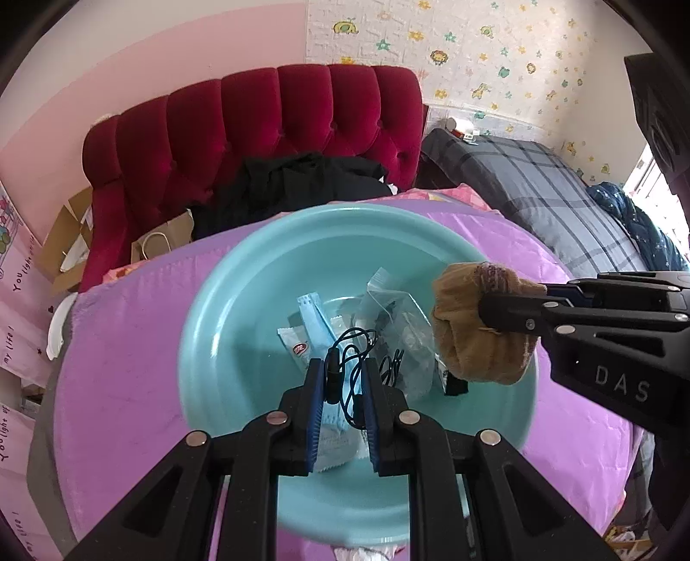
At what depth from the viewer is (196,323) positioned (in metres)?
0.17

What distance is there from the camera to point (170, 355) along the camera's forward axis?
242 mm

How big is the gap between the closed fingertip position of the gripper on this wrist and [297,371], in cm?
12.7

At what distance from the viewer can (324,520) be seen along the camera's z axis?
0.12 meters

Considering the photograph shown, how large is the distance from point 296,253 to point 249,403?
0.456ft

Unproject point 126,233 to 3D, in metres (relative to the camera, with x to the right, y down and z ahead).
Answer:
(-0.683, -0.208, 0.627)

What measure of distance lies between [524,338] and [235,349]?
204 mm

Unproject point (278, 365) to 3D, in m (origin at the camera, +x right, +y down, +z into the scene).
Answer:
(-0.059, 0.064, 0.245)

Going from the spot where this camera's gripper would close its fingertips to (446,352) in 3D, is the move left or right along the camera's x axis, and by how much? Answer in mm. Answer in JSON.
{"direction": "right", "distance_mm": 59}

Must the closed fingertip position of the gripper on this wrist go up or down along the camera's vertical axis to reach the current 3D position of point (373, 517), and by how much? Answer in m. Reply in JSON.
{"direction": "down", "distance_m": 0.099}

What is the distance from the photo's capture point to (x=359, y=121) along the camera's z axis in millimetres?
765

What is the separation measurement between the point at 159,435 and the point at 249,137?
818mm

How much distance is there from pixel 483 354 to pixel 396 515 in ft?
0.37

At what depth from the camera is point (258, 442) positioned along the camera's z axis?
64 mm

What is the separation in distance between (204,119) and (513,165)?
1.26m

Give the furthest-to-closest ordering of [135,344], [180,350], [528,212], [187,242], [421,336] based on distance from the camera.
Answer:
[528,212] > [187,242] > [135,344] > [421,336] > [180,350]

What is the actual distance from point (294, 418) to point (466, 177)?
1.12m

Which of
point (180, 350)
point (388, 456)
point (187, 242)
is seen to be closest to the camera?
point (388, 456)

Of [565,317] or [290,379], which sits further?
[290,379]

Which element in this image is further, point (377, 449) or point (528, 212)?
point (528, 212)

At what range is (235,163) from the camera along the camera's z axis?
72.6cm

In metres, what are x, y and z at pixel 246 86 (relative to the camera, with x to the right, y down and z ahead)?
(-0.291, -0.654, 0.587)

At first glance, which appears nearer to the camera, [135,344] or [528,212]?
[135,344]

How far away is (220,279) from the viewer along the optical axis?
19.2 centimetres

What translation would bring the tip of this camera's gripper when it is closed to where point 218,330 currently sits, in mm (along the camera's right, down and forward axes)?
(-94, -11, 58)

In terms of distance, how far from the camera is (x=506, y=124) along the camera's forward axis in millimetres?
1056

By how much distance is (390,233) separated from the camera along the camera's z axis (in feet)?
0.81
